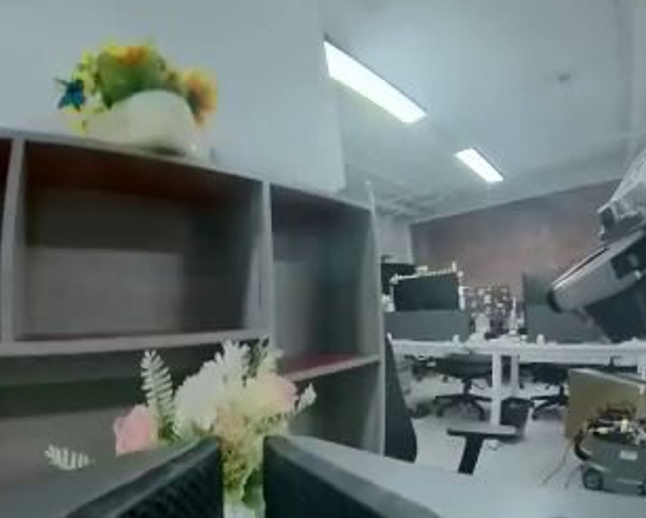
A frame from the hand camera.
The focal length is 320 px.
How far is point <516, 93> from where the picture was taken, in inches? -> Its depth is about 110.3 inches.
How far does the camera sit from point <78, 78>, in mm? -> About 251 millimetres.
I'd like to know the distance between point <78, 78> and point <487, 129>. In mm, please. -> Straight line: 4051 millimetres.
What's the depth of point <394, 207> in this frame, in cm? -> Its depth is about 513.1 centimetres.
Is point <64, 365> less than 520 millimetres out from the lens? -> Yes.
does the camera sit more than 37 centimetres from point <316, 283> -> Yes.
